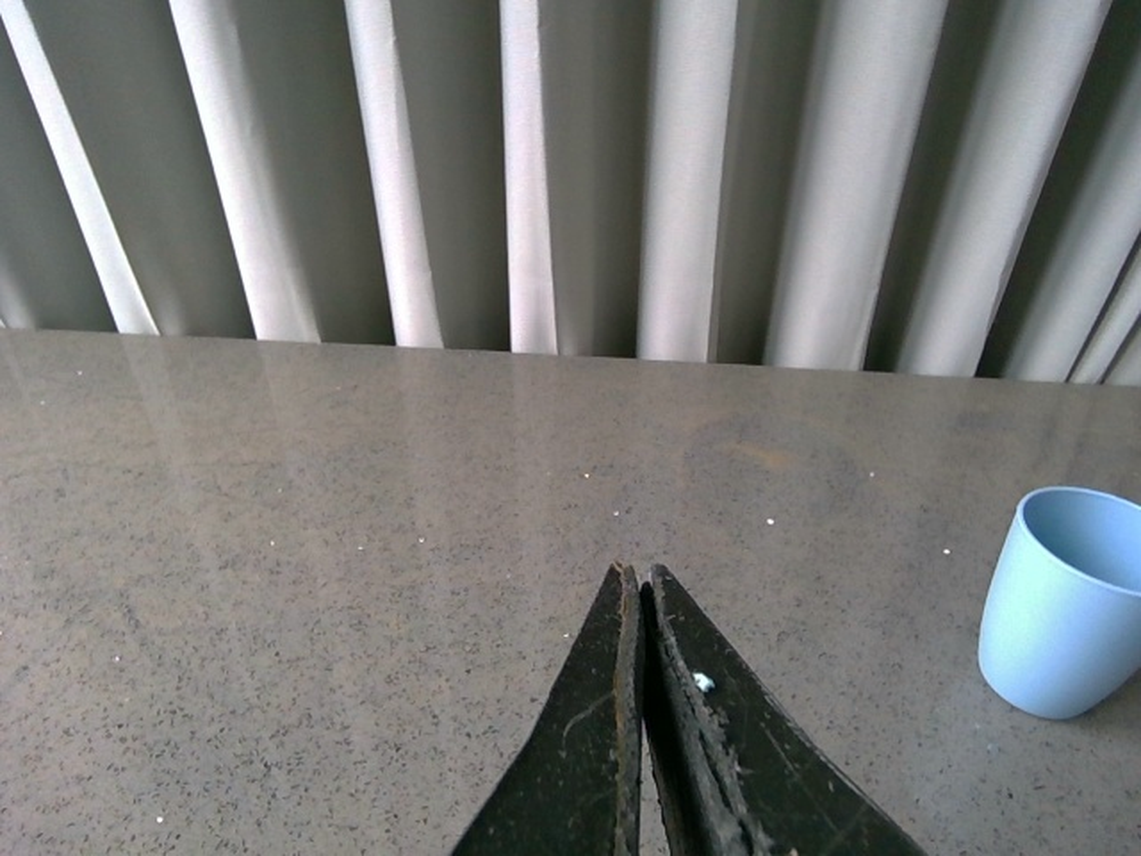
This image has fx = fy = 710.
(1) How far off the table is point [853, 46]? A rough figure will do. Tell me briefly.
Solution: It's 0.29 meters up.
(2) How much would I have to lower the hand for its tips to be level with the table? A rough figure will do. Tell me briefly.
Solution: I'd estimate 0.24 meters.
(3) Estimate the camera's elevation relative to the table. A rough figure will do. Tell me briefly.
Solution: It's 0.32 meters up.
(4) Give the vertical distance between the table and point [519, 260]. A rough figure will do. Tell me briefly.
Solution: Its height is 0.10 meters.
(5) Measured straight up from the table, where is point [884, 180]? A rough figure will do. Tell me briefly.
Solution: Its height is 0.19 meters.
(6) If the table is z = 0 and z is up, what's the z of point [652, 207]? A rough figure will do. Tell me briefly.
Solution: It's 0.16 meters up.
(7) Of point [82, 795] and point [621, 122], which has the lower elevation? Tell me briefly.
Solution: Point [82, 795] is lower.
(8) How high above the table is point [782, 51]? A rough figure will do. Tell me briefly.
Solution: It's 0.28 meters up.
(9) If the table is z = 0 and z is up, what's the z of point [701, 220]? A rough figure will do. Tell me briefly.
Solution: Its height is 0.15 meters.
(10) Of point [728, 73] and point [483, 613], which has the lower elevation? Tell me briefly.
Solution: Point [483, 613] is lower.
